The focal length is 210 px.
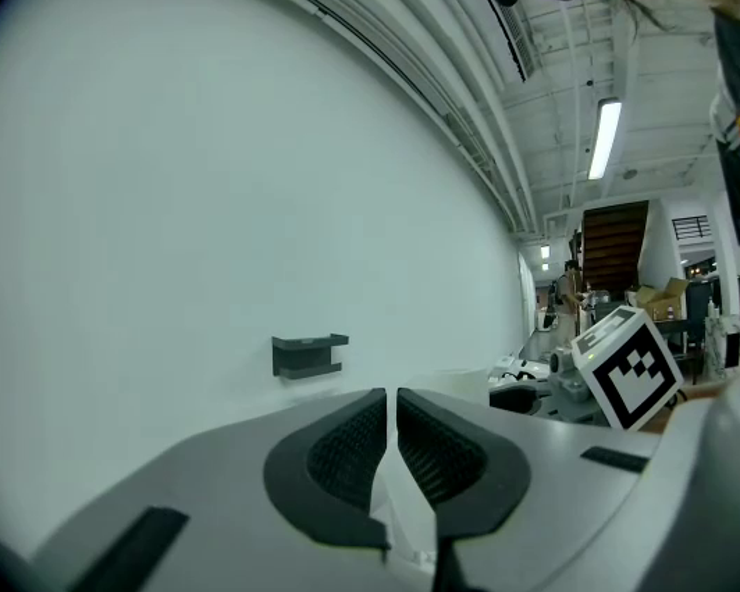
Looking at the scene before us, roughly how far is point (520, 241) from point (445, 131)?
3552 millimetres

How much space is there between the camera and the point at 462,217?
1.527m

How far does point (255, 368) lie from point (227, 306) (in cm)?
16.1

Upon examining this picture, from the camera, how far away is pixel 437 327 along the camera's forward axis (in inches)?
43.25

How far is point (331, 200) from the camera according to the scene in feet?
2.134

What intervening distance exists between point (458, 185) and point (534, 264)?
13.932ft

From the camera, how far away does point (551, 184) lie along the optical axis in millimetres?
2155

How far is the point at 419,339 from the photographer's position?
96.4 centimetres

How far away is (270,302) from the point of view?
508 millimetres

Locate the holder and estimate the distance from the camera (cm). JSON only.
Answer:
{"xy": [308, 355], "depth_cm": 54.7}

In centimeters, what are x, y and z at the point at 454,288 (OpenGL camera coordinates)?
(54.2, 4.6, -128.9)

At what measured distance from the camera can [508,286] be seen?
2.748 meters

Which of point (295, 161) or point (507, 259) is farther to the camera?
point (507, 259)

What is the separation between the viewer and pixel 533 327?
15.084 feet

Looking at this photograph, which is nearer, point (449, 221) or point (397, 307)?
point (397, 307)

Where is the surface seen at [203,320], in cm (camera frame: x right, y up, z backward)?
(-35.9, -5.6, -39.6)

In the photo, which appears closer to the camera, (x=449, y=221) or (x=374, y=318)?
(x=374, y=318)

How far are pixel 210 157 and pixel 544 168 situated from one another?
3.302 metres
